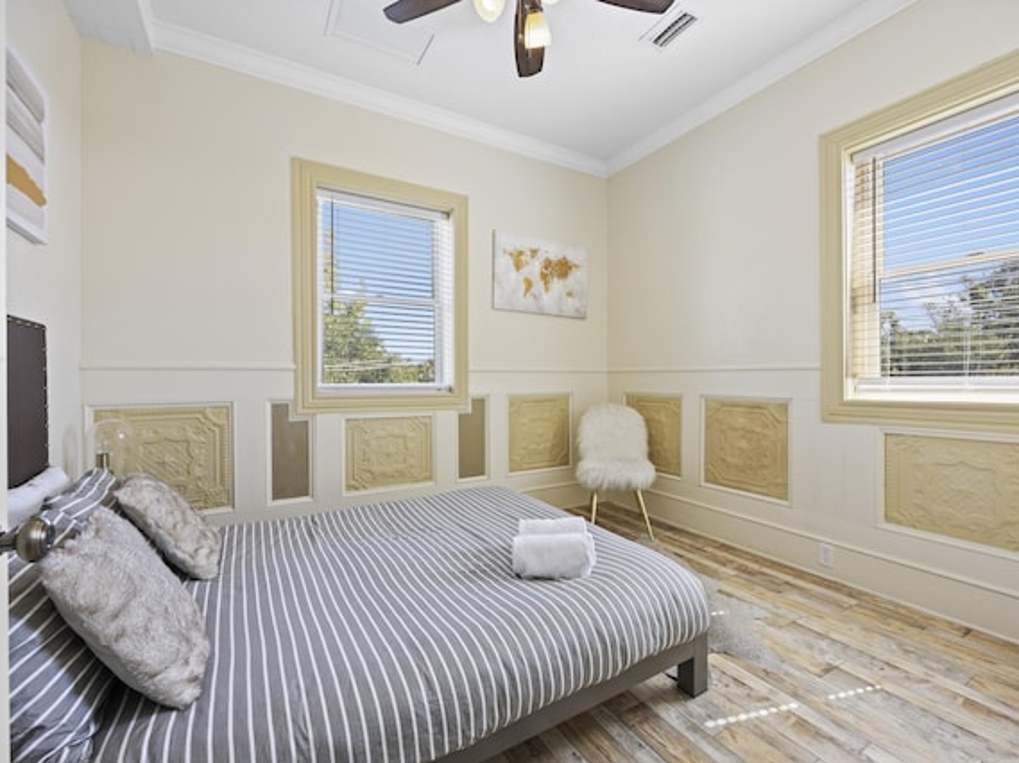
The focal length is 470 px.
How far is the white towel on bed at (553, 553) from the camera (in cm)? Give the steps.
Endpoints: (510, 558), (595, 554)
Real size ≈ 29.8 cm
Size in pixels = sqrt((595 - 510)^2 + (558 - 554)^2) = 85 px
Distance = focal length * real size / size in pixels = 470 * 29.8 / 85 = 164.8 cm
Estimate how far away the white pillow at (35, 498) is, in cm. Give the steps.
Endpoints: (7, 521), (68, 476)
Real size ≈ 24.0 cm
Size in pixels = sqrt((68 - 7)^2 + (521 - 476)^2) = 76 px
Distance = focal length * real size / size in pixels = 470 * 24.0 / 76 = 148.4 cm
